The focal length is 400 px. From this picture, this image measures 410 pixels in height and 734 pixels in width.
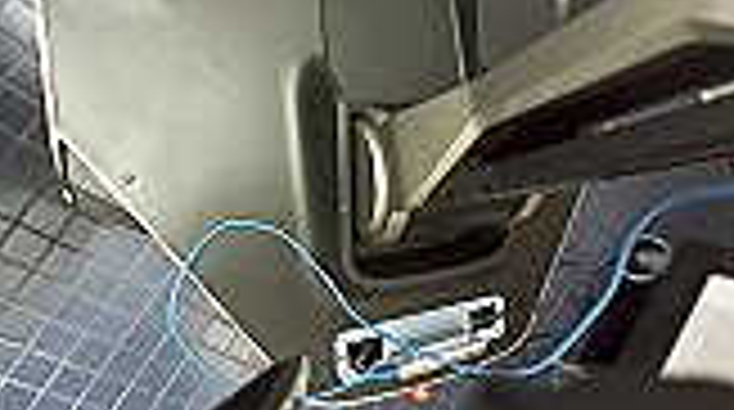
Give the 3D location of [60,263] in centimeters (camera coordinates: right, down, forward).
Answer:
(-44.7, 8.5, 57.3)

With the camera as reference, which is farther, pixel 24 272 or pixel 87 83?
pixel 24 272

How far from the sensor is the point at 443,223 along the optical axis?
0.37m

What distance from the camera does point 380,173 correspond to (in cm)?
33.1

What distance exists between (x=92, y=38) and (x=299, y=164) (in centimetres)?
19.3

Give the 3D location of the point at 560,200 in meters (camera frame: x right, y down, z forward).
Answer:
(0.253, -0.006, 0.531)

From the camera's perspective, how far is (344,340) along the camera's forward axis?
0.41 metres

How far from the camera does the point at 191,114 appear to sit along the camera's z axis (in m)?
0.35

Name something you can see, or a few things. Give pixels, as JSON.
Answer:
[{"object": "blue cable", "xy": [236, 227]}]

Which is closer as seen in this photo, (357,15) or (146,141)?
(146,141)

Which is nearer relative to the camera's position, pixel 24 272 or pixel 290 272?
pixel 290 272

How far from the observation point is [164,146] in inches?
13.35

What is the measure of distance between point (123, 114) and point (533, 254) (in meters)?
0.48

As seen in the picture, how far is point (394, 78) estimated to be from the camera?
464 millimetres

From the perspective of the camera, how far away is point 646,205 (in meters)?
1.20

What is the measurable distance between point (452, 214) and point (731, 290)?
36.93 inches

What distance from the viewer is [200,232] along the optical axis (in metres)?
0.35

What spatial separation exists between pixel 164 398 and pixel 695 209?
1584 millimetres
